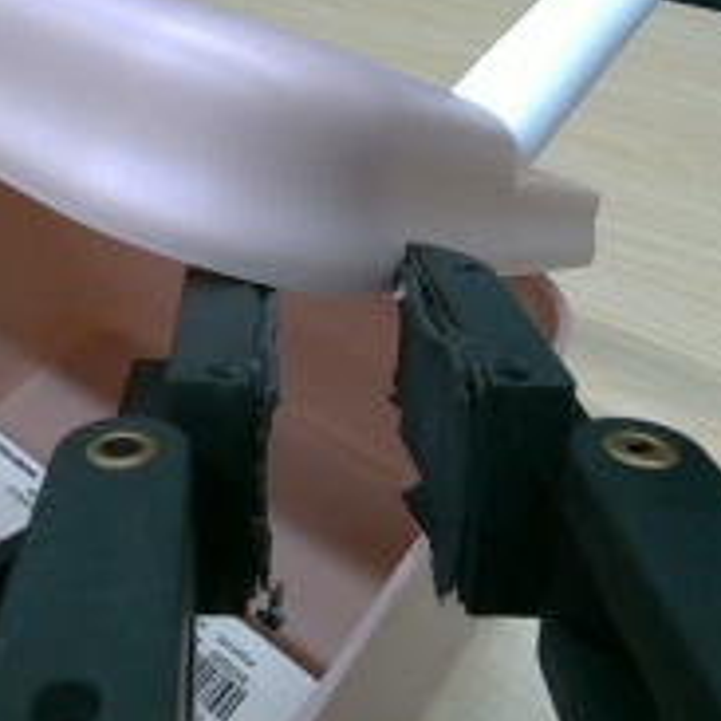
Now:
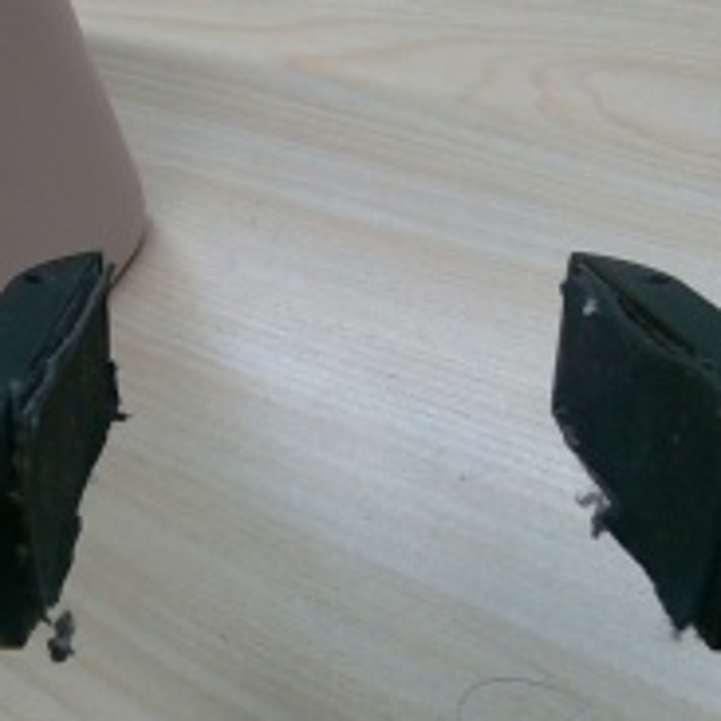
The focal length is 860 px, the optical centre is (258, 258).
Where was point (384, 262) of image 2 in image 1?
hidden
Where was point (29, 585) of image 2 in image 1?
on the gripper
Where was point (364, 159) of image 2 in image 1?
hidden
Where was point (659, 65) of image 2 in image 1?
out of view
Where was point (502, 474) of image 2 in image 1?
out of view
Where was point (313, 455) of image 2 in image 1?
out of view
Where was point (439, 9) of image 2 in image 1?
out of view
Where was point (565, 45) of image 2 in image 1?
out of view
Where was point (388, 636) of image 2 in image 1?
out of view
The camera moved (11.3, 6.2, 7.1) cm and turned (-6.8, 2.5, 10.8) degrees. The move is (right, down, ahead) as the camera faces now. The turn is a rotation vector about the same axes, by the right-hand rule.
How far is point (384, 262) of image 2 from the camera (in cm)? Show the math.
Same point in image 1: hidden, so can't triangulate
Estimated depth ~ 21.5 cm
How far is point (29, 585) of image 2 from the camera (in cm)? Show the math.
Same point in image 1: it moves with the camera, so can't triangulate
Estimated depth ~ 7.3 cm
